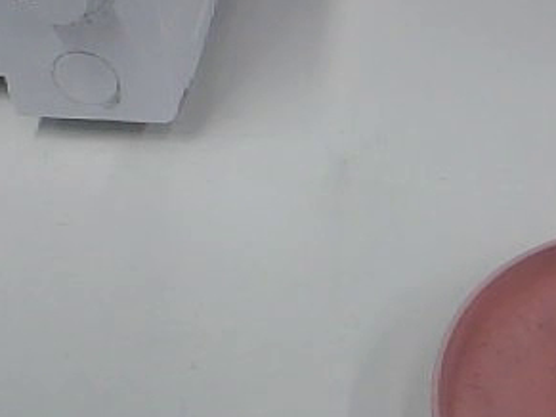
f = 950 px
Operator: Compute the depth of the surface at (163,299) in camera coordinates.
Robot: 469 mm
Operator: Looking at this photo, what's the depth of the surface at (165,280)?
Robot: 477 mm
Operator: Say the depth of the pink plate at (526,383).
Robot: 413 mm
